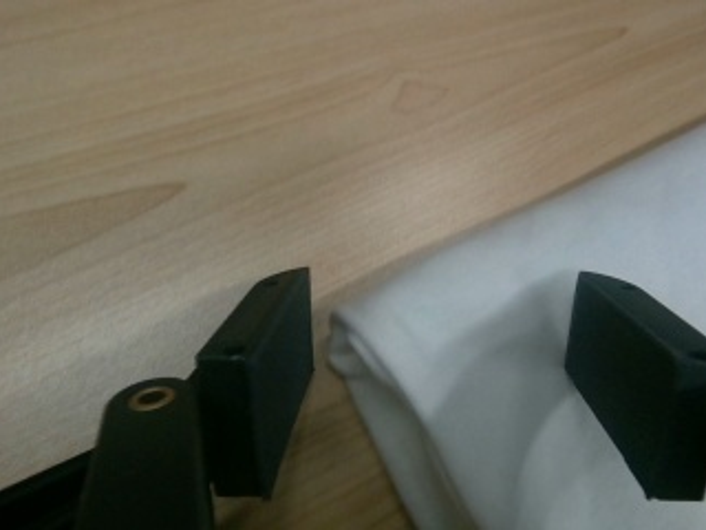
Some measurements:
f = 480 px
Out of the cloth located at x=614, y=246 and the surface at x=468, y=65, the one further from the camera is the surface at x=468, y=65.
Going straight from the surface at x=550, y=259 to the surface at x=468, y=65 covers 8 centimetres.
Measured from the camera, the surface at x=568, y=120 sits behind the surface at x=550, y=259 by 4 centimetres.
The picture puts the surface at x=643, y=49 at a depth of 18 centimetres.
The surface at x=248, y=374 lies at roughly 6 centimetres from the camera.
Relative to the camera, the surface at x=184, y=367 sits at a depth of 10 centimetres.
Taking depth into account, the surface at x=184, y=367 and the cloth located at x=614, y=246 are 11 centimetres apart.
Between the surface at x=643, y=49 and the surface at x=568, y=120, the distance is 6 centimetres.
